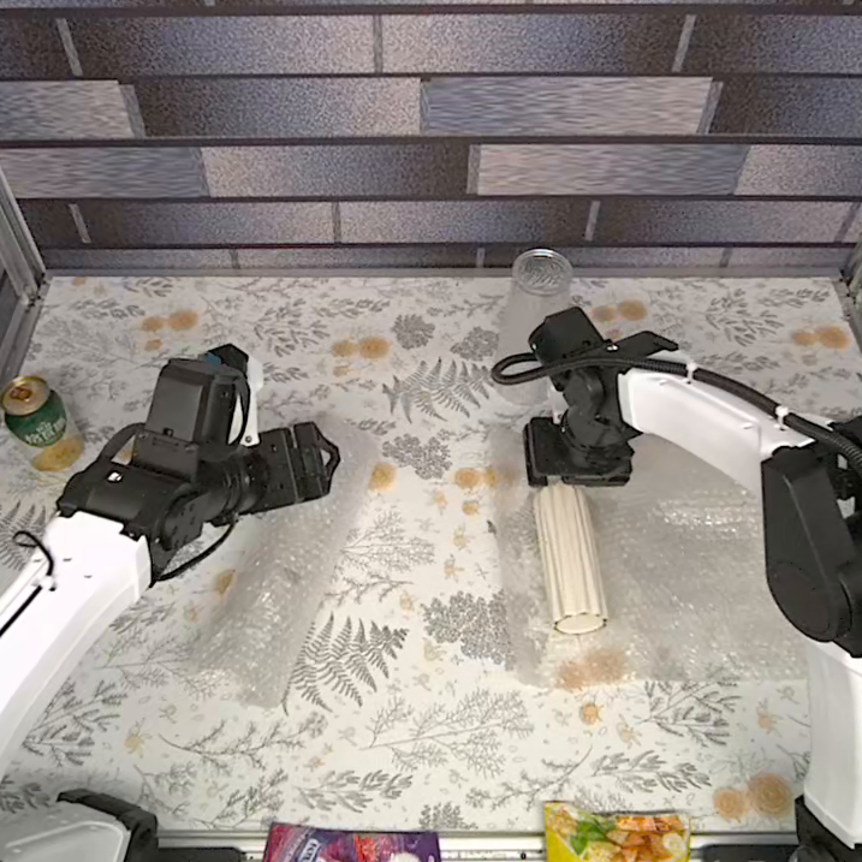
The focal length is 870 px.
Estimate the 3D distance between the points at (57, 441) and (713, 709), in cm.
75.6
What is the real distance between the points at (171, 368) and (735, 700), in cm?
63.9
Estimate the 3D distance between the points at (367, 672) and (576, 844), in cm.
24.9
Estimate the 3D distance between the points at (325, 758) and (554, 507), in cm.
34.1
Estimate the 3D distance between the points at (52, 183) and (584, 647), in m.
0.878
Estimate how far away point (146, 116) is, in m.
1.078
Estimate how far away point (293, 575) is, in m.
0.863
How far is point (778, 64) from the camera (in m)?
1.033
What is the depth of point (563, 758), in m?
0.832
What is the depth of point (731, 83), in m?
1.052
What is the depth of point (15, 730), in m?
0.467
